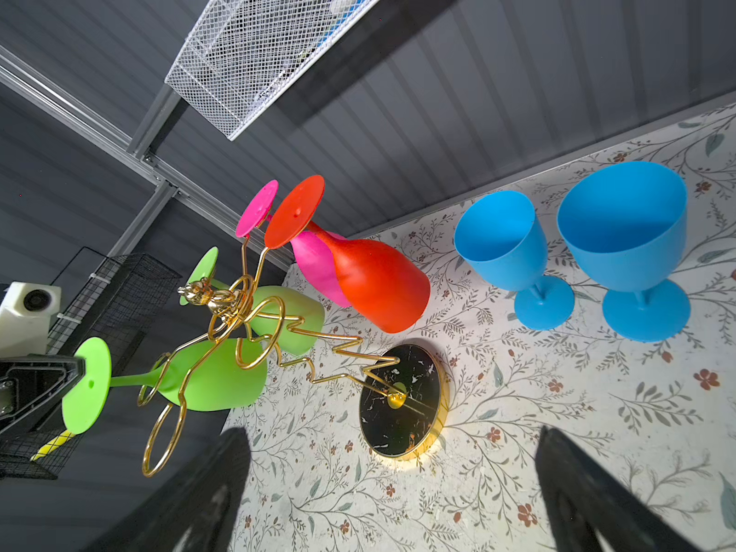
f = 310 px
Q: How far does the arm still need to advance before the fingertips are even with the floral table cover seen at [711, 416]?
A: About 4.7 inches, forward only.
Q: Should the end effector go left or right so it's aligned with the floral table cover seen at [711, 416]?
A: My answer: right.
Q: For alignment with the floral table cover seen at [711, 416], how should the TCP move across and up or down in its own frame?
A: Move 11.0 inches to the right and 5.5 inches down.
